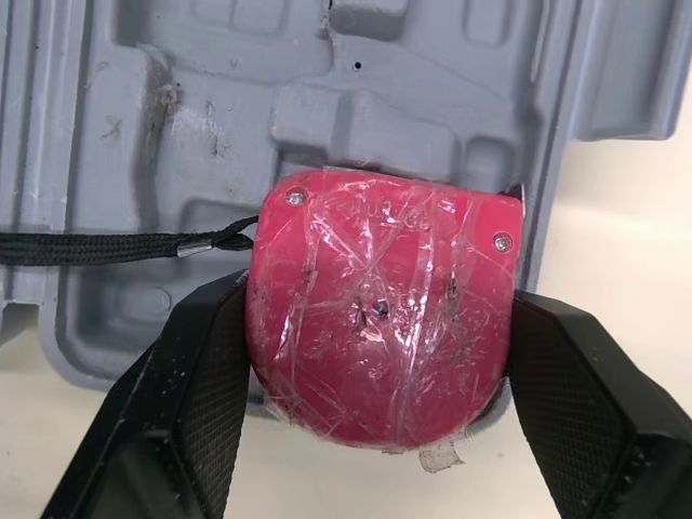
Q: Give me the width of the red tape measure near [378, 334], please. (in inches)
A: 2.2 inches
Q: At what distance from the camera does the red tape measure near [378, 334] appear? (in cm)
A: 8.3 centimeters
